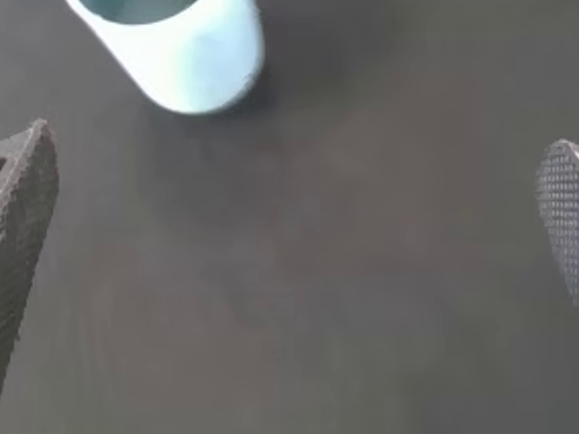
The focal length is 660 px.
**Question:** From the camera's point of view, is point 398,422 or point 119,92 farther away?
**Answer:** point 119,92

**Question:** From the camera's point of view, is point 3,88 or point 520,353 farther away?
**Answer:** point 3,88

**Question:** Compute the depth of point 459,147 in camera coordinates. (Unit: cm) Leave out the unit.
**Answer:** 32.1

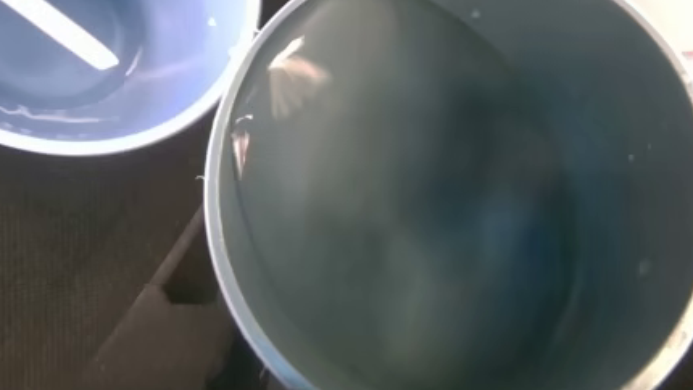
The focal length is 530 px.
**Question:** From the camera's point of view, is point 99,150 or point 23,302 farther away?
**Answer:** point 23,302

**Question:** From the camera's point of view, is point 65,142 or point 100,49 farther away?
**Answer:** point 100,49

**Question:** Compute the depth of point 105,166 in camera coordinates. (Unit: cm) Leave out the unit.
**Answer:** 21.5

